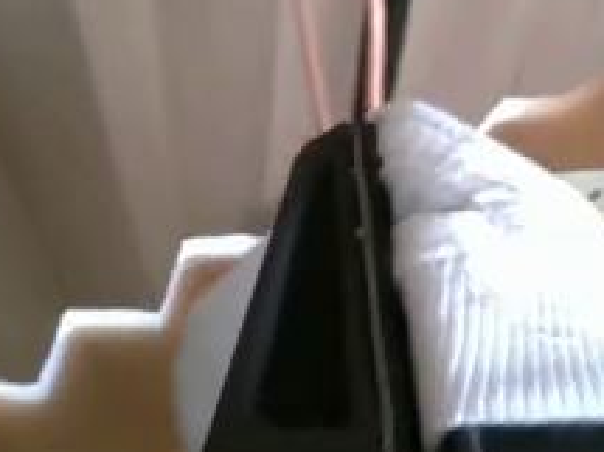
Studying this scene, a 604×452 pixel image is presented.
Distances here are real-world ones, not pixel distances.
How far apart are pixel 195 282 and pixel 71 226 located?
0.281 metres

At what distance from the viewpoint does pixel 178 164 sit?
1.205 m

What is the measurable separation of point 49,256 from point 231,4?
43.3 centimetres

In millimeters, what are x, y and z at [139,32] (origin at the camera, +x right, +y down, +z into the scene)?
(-168, -201, 949)

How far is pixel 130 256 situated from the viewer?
1.241 metres

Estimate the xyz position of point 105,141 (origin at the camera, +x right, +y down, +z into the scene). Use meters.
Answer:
(-0.218, -0.094, 1.024)

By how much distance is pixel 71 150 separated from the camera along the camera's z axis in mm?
1030

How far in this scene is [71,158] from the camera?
104.6 cm

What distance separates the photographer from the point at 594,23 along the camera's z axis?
148.9cm

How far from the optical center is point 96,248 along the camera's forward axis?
121.6 centimetres

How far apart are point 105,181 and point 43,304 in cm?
26.0

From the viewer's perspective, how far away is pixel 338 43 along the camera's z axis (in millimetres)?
1155

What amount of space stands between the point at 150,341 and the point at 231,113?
39.1 cm

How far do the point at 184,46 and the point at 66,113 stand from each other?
151mm

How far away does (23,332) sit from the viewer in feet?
4.056

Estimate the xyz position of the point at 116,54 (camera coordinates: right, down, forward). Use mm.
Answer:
(-189, -175, 936)

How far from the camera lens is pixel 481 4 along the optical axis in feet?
4.076
